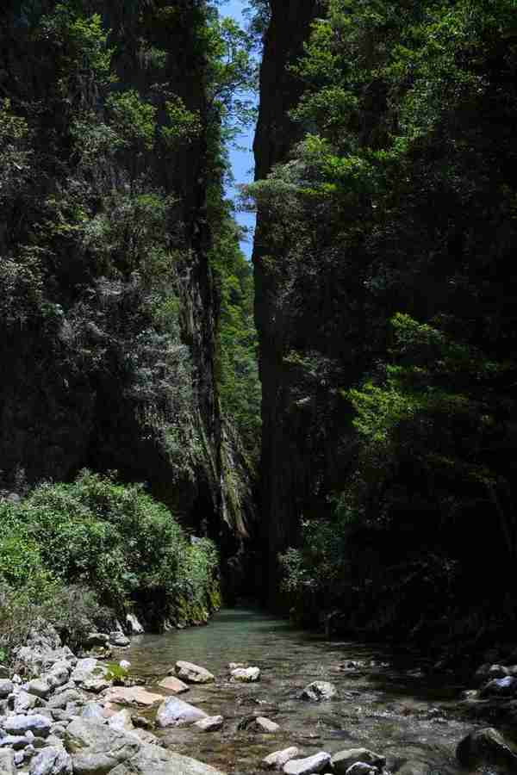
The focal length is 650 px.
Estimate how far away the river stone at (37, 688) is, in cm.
590.6
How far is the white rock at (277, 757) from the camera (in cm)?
463.7
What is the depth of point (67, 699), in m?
5.961
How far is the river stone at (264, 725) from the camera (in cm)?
546.1
